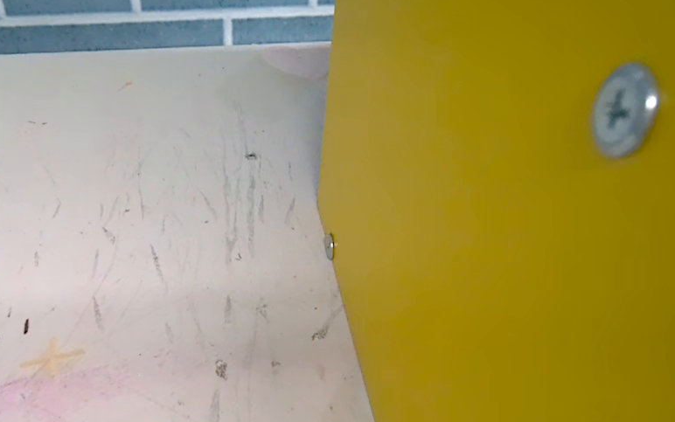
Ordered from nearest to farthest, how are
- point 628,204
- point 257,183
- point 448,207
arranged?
point 628,204
point 448,207
point 257,183

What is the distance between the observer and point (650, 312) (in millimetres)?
79

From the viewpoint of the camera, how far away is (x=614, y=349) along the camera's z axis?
85 mm

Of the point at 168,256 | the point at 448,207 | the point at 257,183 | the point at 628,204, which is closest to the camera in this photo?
the point at 628,204

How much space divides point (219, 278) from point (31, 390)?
0.291ft

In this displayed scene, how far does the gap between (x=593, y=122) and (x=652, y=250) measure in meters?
0.02

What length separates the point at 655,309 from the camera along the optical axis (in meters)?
0.08

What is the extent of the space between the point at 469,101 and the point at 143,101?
0.28m

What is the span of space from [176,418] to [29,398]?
57 millimetres

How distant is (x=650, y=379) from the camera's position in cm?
7.9

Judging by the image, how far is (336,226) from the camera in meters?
0.26

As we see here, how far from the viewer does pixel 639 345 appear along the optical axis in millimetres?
81

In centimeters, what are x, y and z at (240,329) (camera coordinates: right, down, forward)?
(-4.1, 4.7, 23.4)

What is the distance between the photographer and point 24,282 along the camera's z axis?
24.3 cm

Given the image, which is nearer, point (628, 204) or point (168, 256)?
point (628, 204)

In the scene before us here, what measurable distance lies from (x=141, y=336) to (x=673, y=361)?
0.20 meters

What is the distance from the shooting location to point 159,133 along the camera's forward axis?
0.34 metres

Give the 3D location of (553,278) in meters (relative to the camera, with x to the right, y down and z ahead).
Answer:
(0.034, 0.011, 0.100)

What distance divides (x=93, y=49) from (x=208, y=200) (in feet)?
0.66

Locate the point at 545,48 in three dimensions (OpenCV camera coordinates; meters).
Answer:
(0.032, -0.023, 0.103)

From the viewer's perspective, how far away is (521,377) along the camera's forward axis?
0.361 ft

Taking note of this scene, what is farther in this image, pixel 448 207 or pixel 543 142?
pixel 448 207

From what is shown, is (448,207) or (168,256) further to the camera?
(168,256)
